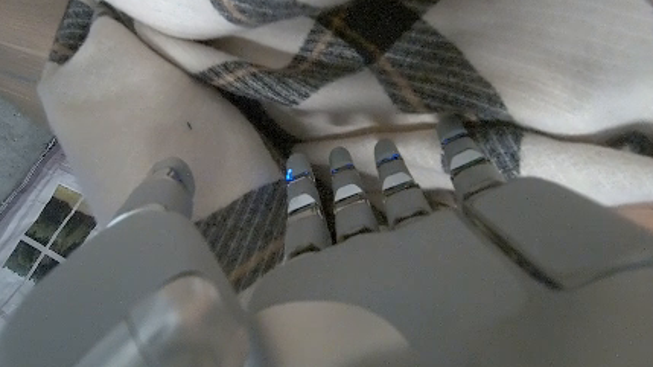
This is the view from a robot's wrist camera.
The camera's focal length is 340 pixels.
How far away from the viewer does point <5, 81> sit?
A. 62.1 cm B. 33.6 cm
A.
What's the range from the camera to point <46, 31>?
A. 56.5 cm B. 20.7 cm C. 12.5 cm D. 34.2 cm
D.
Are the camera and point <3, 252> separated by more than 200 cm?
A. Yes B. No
B.
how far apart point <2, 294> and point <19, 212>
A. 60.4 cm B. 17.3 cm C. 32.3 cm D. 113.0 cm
B.
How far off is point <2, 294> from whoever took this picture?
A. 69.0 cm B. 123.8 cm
A.
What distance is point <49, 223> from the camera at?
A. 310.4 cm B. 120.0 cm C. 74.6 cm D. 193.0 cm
C.
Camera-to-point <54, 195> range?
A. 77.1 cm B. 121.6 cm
A.
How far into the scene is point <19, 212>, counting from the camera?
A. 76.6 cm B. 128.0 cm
A.
